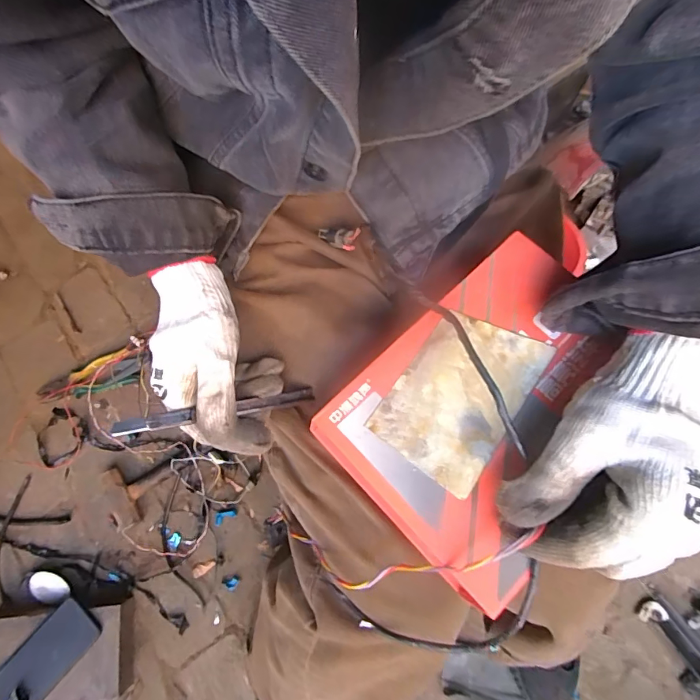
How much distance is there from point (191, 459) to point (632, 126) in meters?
0.70

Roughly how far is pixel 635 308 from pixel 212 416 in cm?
26.1

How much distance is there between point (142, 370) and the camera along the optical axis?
2.554ft

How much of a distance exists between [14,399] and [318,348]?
0.72 metres

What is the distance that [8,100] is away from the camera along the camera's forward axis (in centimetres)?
27.9

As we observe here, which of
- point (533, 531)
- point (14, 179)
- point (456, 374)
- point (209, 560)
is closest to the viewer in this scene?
point (533, 531)

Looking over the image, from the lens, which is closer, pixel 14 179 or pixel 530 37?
pixel 530 37

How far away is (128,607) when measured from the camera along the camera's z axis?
64.9 centimetres

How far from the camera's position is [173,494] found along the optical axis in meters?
0.73

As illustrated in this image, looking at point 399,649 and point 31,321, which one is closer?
point 399,649

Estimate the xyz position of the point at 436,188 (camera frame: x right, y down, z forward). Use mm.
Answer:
(65, -128, 357)

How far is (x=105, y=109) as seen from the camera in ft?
0.91

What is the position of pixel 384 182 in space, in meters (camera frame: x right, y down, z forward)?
(0.024, -0.132, 0.348)

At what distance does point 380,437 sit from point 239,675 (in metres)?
0.61

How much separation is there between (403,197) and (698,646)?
842 mm

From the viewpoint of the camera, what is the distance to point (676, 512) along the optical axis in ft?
0.75

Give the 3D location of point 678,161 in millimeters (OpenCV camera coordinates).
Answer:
(181, -106, 268)

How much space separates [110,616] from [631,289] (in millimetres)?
744

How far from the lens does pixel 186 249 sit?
294mm

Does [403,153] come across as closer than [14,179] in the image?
Yes

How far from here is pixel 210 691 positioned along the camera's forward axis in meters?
0.66

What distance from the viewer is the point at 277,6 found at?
148 millimetres

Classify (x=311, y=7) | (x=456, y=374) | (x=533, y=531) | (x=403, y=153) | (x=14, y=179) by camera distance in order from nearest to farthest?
(x=311, y=7), (x=533, y=531), (x=456, y=374), (x=403, y=153), (x=14, y=179)
